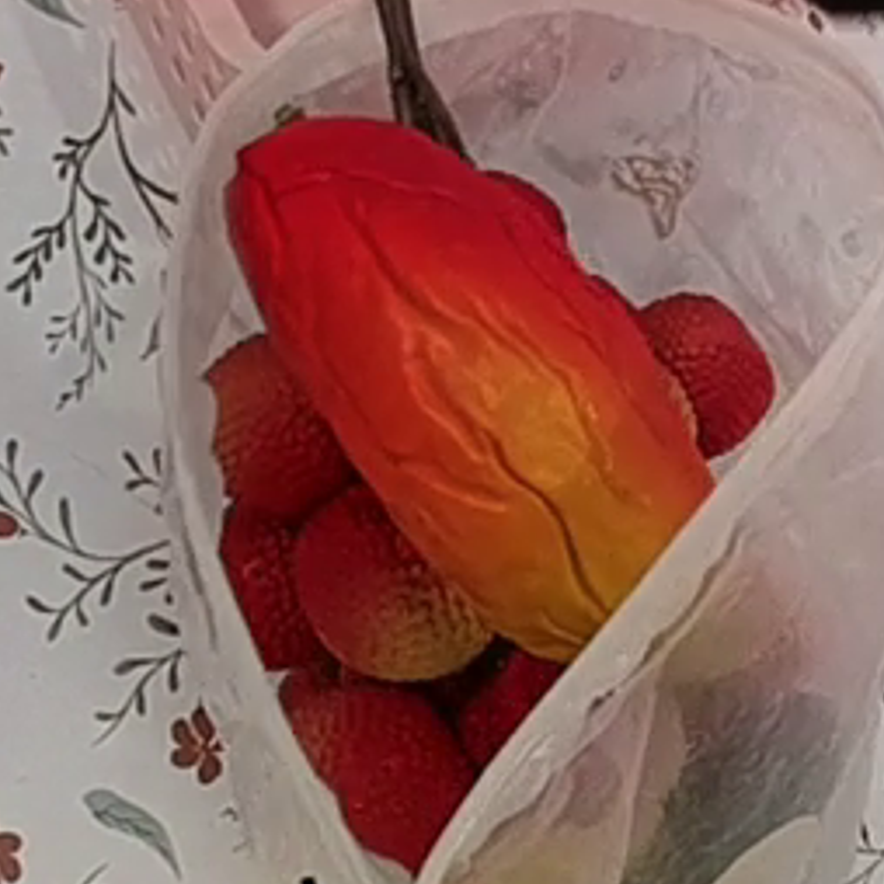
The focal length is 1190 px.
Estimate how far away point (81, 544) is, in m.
0.30
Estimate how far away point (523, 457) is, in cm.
16.2
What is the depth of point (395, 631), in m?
0.19
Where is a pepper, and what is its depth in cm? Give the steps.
Location: (482, 384)
Endpoints: (345, 450), (587, 274)
Size in the image = √((587 − 345)² + (450 − 274)²) = 299 px
Actual size ≈ 4.4 cm
Depth = focal length × actual size ÷ size in the image = 1190 × 4.4 ÷ 299 = 17.5 cm
